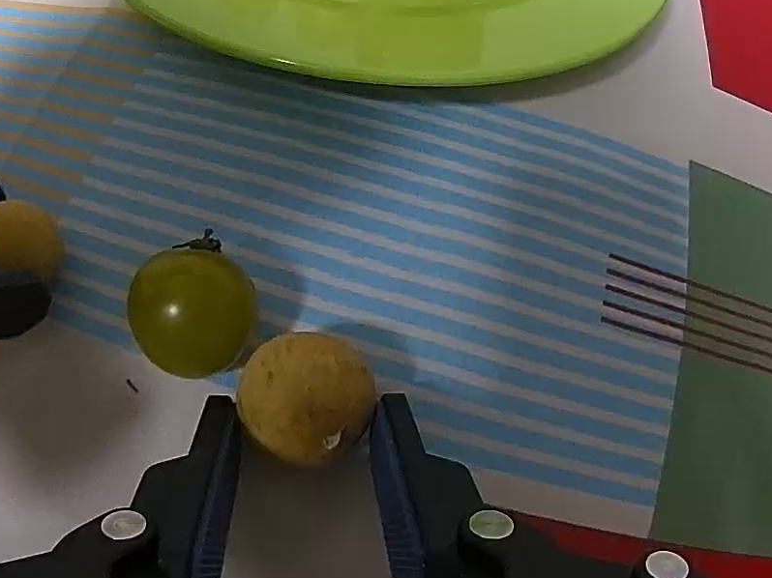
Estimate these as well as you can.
Operator: Which is closest to the camera between the green tomato and the plate?
A. the green tomato
B. the plate
Robot: A. the green tomato
Operator: The green tomato width?
A. 0.6 centimetres
B. 2.8 centimetres
C. 1.3 centimetres
Robot: B. 2.8 centimetres
Operator: Based on this photo, what's the distance between the green tomato located at column 193, row 308 and the plate located at column 489, row 33?
A. 25.4 centimetres
B. 16.8 centimetres
C. 7.3 centimetres
D. 11.1 centimetres
Robot: D. 11.1 centimetres
